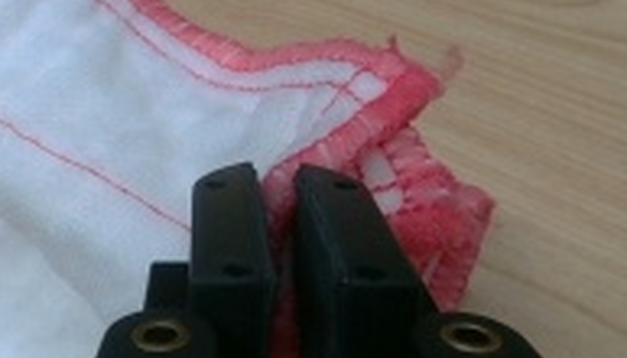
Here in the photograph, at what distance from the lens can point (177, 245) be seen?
0.366 feet

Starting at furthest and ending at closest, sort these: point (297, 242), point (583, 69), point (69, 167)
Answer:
point (583, 69) → point (69, 167) → point (297, 242)

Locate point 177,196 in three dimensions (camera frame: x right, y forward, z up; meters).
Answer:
(-0.023, 0.116, -0.003)

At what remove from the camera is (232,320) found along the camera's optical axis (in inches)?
2.93

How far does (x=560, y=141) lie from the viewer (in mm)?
187

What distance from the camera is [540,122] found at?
191 millimetres

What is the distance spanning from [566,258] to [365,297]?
106 mm

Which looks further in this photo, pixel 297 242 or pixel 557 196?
pixel 557 196

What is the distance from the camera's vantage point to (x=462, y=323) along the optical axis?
0.247ft

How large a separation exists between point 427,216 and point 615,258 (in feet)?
0.272

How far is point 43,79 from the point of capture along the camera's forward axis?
12.6 centimetres

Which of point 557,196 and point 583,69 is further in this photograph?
point 583,69

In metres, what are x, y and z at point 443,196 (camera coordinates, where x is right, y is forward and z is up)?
(0.018, 0.104, -0.003)

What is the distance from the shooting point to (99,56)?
0.129 m

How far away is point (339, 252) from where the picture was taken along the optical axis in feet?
0.258

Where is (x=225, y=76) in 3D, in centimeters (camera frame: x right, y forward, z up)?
(-1.6, 12.4, 1.8)

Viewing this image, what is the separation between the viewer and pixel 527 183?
0.589ft

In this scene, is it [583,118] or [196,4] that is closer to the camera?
[583,118]

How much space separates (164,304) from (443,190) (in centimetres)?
4.4

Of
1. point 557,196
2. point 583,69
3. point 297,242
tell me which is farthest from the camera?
point 583,69

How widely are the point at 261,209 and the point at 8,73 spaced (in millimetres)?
67

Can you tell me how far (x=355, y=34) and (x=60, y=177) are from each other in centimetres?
11.5
